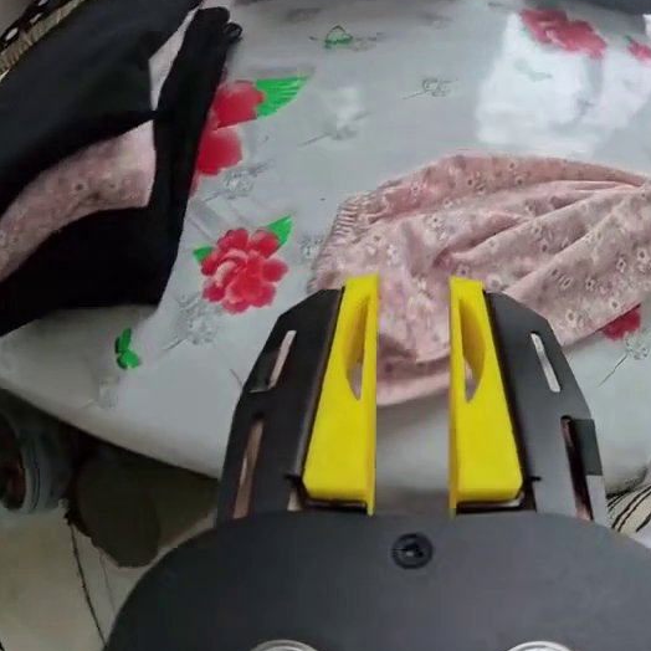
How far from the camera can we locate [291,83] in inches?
12.25

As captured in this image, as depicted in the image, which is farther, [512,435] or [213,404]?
[213,404]

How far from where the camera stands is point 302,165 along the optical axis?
0.289 metres

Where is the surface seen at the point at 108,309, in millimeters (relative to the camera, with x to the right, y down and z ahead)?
(-200, -8, 296)

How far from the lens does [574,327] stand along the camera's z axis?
223 millimetres

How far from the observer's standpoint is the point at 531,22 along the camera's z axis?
281 millimetres

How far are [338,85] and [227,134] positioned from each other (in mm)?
121

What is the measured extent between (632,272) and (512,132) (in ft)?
0.566

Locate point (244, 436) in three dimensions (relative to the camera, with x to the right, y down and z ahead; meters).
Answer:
(-0.019, 0.025, 0.079)

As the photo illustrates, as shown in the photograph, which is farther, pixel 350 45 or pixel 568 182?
pixel 350 45

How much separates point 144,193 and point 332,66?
0.798 ft

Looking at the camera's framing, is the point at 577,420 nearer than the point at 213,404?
Yes

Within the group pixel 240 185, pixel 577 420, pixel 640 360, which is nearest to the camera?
pixel 577 420

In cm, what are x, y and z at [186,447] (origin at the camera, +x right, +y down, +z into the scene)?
(-11.4, 9.8, 26.9)

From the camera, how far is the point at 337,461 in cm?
7.1

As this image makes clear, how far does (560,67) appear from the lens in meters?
0.262

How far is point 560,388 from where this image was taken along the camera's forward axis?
72 millimetres

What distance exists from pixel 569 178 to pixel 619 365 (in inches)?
6.61

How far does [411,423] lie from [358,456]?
0.586ft

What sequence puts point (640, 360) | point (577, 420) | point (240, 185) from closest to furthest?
point (577, 420) < point (640, 360) < point (240, 185)

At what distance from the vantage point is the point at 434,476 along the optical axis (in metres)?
0.230

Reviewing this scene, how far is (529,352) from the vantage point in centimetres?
8.1

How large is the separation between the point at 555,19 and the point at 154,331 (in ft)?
1.971
